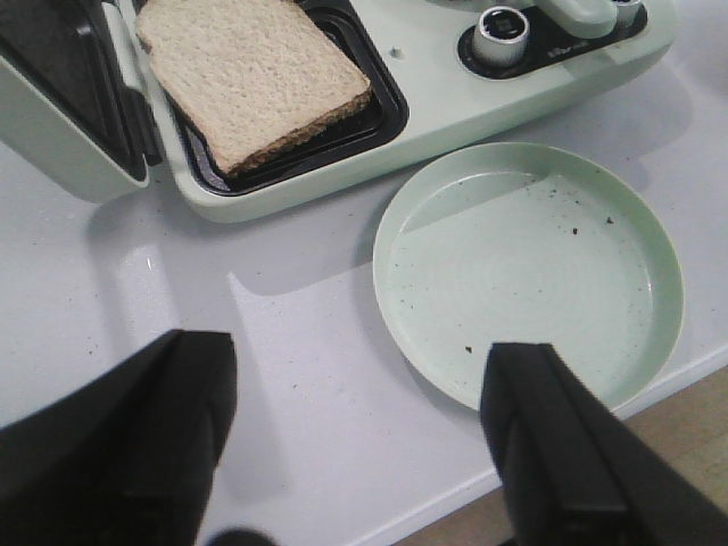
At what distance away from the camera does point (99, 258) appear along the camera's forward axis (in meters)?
0.375

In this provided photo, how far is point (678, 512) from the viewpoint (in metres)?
0.070

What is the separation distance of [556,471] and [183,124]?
0.323 metres

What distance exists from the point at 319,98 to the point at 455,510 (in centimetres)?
25.0

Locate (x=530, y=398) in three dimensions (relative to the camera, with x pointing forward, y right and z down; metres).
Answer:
(0.095, 0.028, 0.025)

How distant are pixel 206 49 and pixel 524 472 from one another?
334 mm

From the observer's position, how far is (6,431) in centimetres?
7.7

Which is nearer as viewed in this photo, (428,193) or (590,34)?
(590,34)

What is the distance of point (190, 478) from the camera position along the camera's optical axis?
0.084m

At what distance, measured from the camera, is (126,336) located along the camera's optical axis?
35.1cm

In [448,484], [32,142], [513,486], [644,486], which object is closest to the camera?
[644,486]

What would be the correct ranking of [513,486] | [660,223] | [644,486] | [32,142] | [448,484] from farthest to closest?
[660,223] → [448,484] → [32,142] → [513,486] → [644,486]

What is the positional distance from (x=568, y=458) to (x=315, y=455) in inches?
10.23

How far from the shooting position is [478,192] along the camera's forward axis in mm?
391

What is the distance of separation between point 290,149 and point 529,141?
0.592ft

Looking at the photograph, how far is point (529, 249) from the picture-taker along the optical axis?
1.220ft

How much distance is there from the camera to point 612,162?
0.404m

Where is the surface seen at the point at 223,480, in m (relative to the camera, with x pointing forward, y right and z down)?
(0.313, -0.078, 0.128)

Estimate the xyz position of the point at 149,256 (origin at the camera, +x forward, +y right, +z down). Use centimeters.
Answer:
(37.5, -14.3, 0.4)

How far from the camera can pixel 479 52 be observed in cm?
36.4

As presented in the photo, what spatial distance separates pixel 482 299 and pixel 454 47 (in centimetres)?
16.9

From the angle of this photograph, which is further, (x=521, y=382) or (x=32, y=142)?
(x=32, y=142)

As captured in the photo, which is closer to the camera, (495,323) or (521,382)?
(521,382)
